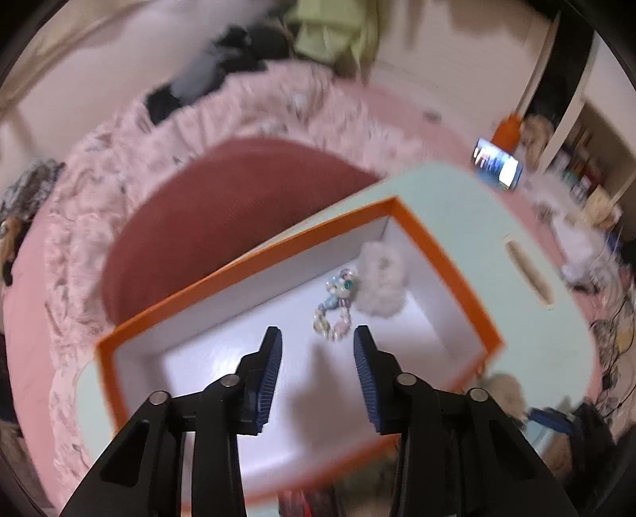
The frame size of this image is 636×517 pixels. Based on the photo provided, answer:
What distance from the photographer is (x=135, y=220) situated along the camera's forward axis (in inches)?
8.22

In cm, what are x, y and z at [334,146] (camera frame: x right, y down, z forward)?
(3.3, -25.2, 44.9)

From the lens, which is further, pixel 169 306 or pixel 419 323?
pixel 419 323

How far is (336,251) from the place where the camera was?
7.23 inches

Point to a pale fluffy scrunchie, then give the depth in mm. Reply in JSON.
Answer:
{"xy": [382, 278], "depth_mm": 178}

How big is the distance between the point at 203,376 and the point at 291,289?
102mm

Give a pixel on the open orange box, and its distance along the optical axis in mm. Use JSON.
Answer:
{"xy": [441, 255], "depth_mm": 142}

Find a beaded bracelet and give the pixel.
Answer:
[333, 314]

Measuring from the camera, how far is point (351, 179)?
257 mm

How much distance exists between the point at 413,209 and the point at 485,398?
0.701ft

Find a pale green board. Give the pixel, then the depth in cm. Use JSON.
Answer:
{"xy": [489, 222], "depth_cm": 23.7}

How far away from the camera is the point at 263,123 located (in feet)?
1.45

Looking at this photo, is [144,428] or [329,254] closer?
[144,428]

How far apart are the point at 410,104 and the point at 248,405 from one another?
92.9cm

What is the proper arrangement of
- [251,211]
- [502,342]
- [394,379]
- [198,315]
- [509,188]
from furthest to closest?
[509,188] → [251,211] → [198,315] → [502,342] → [394,379]

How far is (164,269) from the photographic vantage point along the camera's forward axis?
0.19 meters

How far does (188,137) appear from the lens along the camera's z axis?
41.1cm

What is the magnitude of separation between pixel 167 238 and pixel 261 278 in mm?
113

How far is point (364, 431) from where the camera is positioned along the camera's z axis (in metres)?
0.15

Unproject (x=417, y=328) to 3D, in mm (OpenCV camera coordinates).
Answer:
(80, 46, 182)

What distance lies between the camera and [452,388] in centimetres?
10.6
